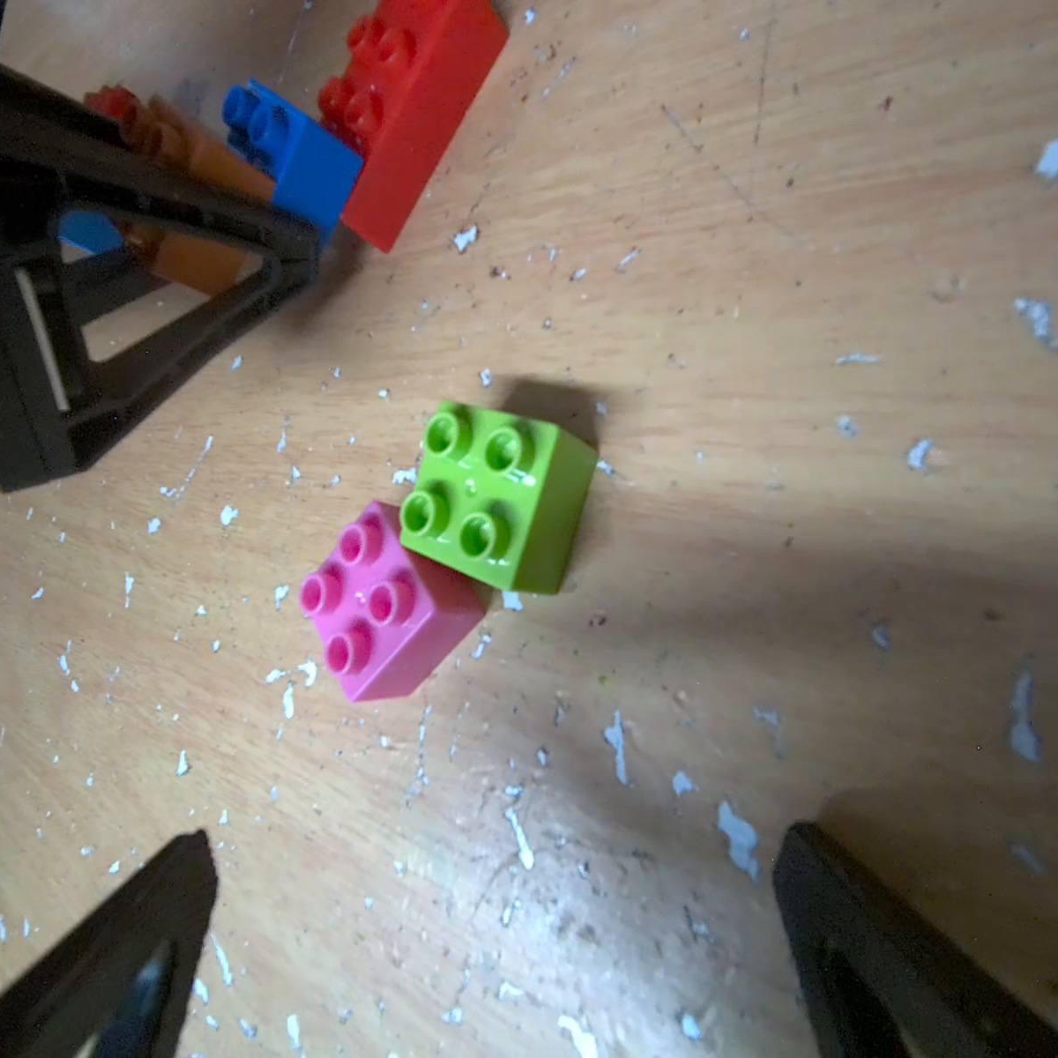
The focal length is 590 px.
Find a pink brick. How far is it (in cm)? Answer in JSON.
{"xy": [391, 607], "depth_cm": 12.8}
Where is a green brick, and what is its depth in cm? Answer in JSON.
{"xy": [490, 516], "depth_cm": 11.2}
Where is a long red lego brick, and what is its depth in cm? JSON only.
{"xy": [426, 49], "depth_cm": 14.9}
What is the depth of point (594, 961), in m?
0.112
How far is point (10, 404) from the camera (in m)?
0.114
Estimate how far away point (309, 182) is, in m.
0.151
